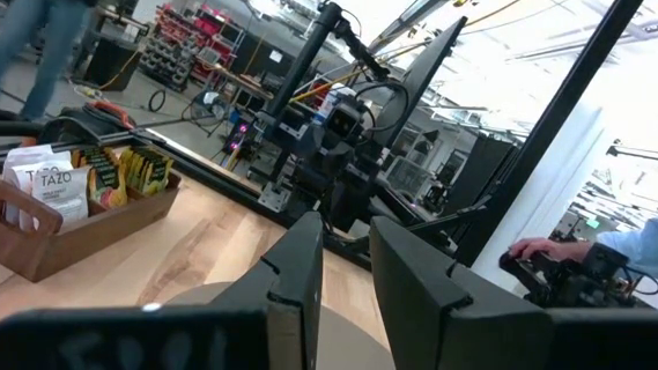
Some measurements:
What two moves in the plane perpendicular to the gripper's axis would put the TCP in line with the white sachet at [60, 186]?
Left by 0.264 metres, down by 0.090 metres
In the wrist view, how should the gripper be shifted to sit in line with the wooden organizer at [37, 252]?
Left by 0.259 metres, down by 0.130 metres
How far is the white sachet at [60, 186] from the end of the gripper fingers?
0.368 metres
